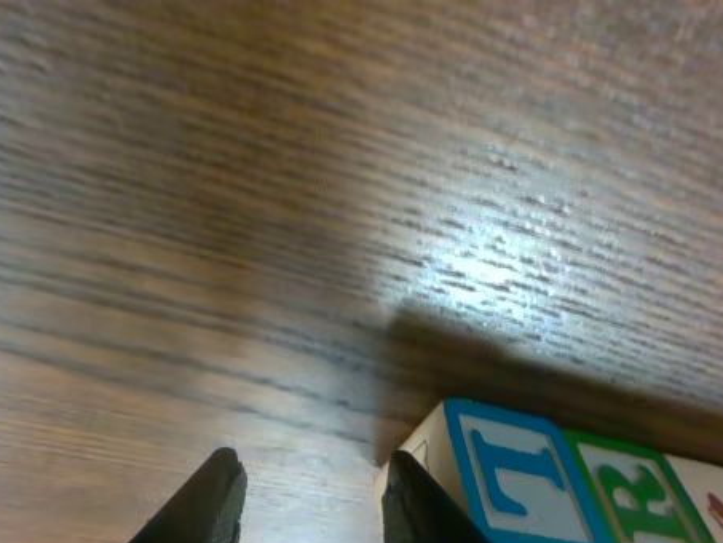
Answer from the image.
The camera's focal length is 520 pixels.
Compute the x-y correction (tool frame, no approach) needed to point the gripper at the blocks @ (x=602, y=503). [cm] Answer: right: 5.5, then down: 0.6
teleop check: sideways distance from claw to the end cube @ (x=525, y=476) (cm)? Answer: right: 4.0
